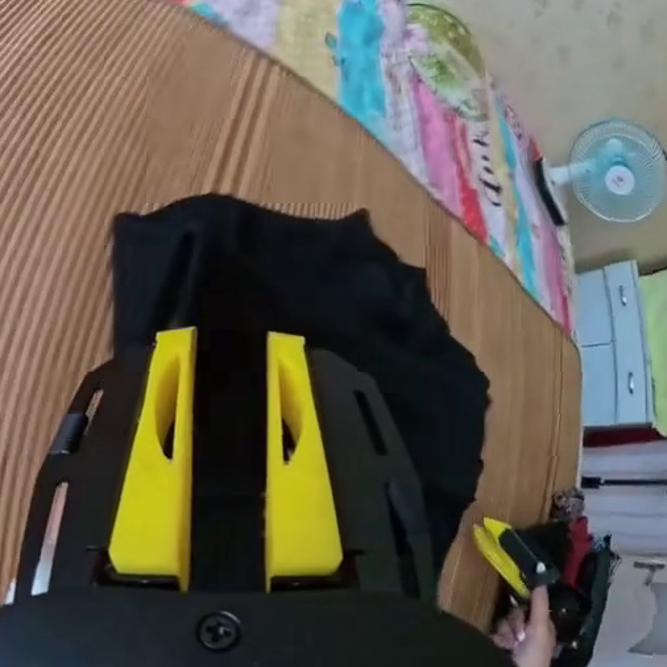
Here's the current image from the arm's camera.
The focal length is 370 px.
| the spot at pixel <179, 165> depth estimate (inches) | 10.8 |
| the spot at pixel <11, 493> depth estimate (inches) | 6.1 |
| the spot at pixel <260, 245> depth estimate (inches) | 12.2 |
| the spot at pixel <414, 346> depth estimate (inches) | 17.3 |
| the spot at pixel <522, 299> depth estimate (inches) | 32.6 |
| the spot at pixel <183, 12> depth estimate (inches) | 11.5 |
